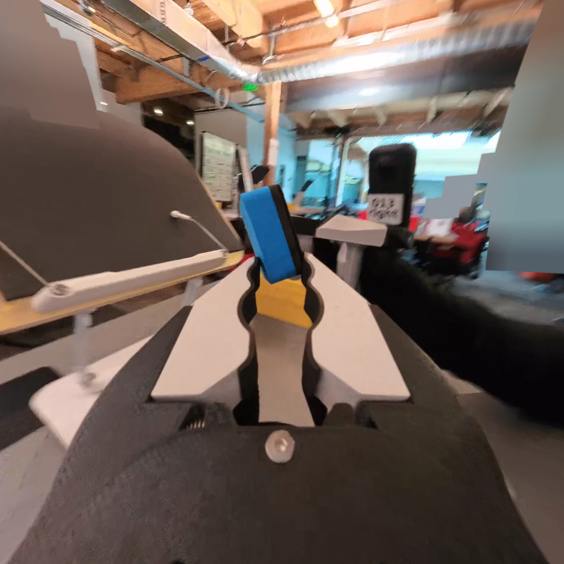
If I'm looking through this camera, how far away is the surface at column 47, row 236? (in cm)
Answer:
22.5 centimetres.
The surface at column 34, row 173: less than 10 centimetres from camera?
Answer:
No.
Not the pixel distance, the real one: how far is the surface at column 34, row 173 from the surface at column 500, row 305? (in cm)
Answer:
360.4 centimetres.
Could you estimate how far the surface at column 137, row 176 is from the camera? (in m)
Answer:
0.337 metres.
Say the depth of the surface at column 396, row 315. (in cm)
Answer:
26.0 centimetres.
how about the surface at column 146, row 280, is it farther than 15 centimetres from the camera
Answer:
Yes.
